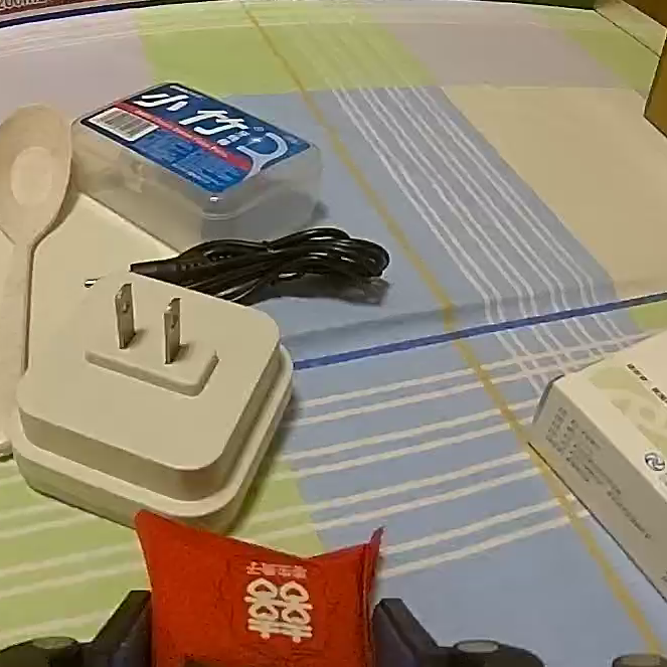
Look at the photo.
- If the white plug adapter were shoved to the right across the picture, would it head toward the middle or the edge?
= the middle
- Approaching the red snack packet at pixel (272,625) to sweep it apart from the white plug adapter: come at it from the left or right, in camera terms?
= left
- Turning the picture 90 degrees anticlockwise into portrait, which half would hold the plastic case at pixel (187,166), the bottom or top?
= bottom
